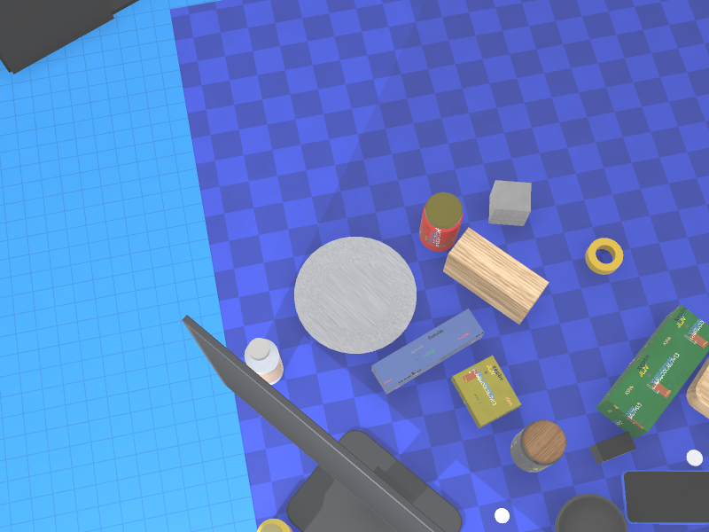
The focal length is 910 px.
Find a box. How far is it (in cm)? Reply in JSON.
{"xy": [486, 391], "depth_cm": 136.7}
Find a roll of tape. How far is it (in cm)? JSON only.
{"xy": [608, 246], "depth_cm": 145.7}
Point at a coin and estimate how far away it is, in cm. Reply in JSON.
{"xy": [694, 457], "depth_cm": 136.0}
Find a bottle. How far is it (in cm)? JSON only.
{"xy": [264, 359], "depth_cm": 128.5}
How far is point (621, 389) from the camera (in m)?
1.326
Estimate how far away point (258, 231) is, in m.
1.479
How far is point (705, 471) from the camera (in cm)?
134.8
